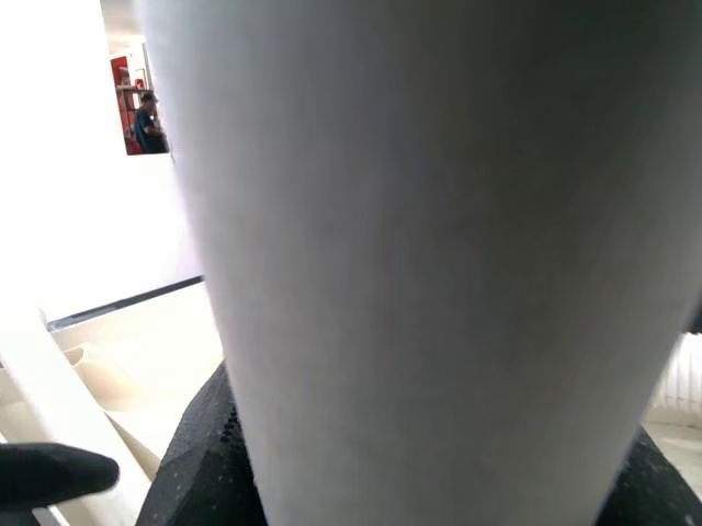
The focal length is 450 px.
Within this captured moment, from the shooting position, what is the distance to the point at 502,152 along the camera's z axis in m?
0.039

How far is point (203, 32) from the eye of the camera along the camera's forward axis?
0.040m

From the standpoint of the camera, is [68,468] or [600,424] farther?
[68,468]

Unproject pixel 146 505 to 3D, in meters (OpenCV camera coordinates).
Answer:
(-0.028, 0.033, 0.061)

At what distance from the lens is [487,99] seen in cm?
3.8

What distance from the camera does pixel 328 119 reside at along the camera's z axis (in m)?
0.040

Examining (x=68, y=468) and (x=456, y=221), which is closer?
(x=456, y=221)

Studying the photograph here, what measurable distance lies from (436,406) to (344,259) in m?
0.020

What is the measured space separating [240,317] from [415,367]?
21 millimetres

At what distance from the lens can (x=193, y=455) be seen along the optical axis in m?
0.063

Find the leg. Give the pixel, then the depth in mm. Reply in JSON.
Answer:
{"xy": [439, 264], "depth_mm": 44}

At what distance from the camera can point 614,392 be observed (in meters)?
0.054

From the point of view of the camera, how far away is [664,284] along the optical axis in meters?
0.048

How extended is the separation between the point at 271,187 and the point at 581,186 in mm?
29

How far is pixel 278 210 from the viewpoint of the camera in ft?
0.148

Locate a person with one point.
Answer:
[144,121]

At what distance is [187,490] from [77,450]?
179 millimetres

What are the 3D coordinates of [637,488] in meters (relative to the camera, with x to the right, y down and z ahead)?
(0.040, 0.032, 0.063)
